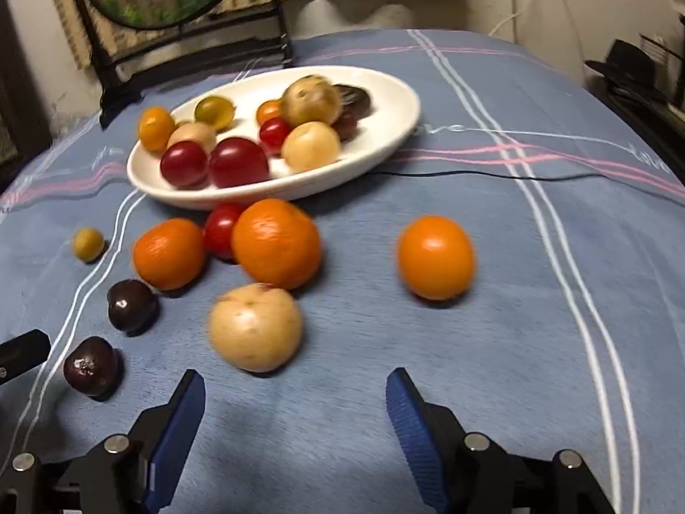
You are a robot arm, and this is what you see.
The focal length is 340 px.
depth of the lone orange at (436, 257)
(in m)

0.138 m

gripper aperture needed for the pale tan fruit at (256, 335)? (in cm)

4.2 cm

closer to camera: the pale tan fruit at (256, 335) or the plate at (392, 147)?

The pale tan fruit

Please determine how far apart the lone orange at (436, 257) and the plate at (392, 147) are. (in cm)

9.8 cm

